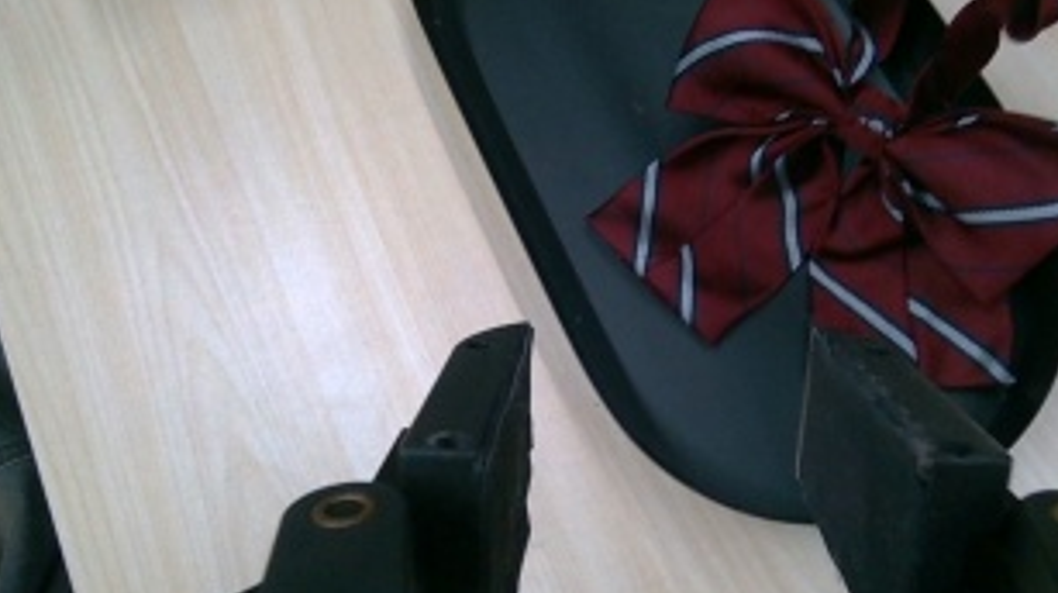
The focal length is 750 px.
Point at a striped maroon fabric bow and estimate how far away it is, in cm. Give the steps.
Pixel: (908, 198)
Edge pixels: (683, 50), (1057, 243)
Apparent size = √((1057 - 683)² + (243 - 50)²) = 421 px
True size ≈ 12.6 cm
Depth = focal length · true size / apparent size = 750 · 12.6 / 421 = 22.4 cm
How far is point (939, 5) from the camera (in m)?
0.279
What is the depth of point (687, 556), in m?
0.243
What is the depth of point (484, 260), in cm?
27.2
